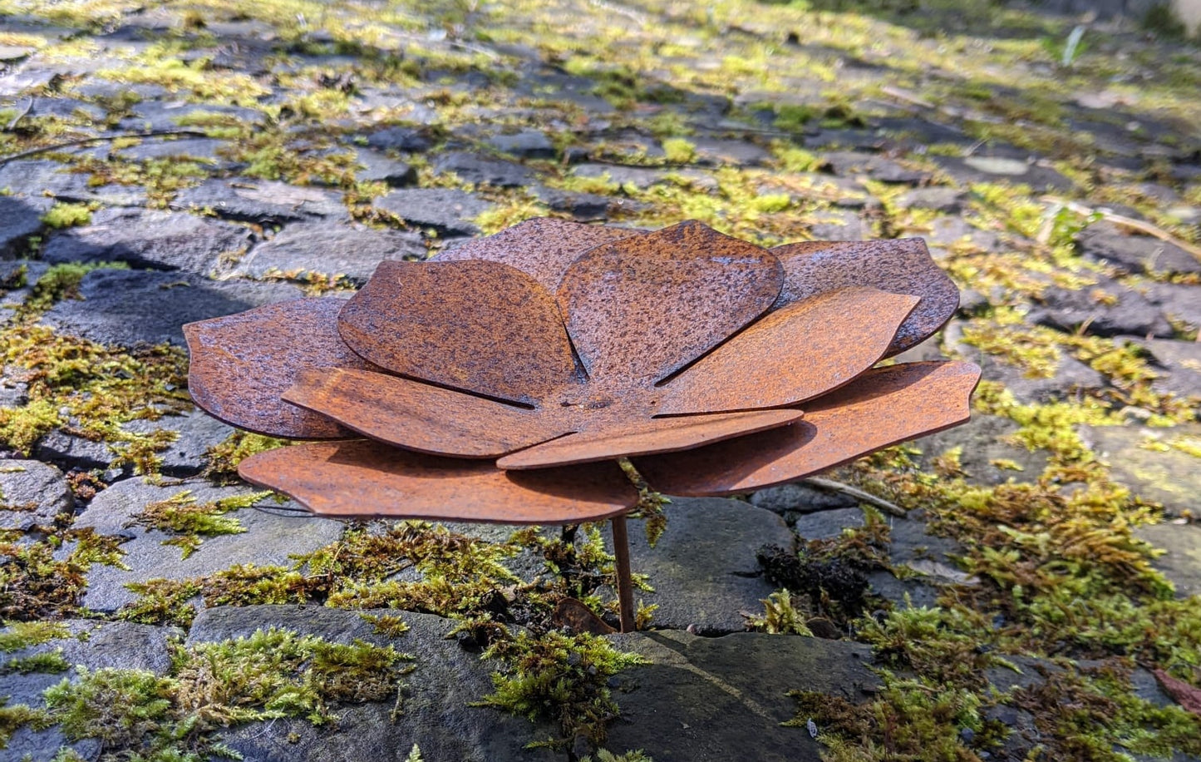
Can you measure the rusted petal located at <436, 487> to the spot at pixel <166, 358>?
285 mm.
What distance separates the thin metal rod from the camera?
394 mm.
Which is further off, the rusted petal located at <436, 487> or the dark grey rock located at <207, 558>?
The dark grey rock.
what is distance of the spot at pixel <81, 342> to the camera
546 mm.
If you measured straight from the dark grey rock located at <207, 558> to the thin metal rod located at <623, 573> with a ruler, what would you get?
156 mm.
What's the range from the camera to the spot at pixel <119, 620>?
394 mm.
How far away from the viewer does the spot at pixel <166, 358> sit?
548 mm.
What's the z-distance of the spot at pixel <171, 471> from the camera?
483 mm.
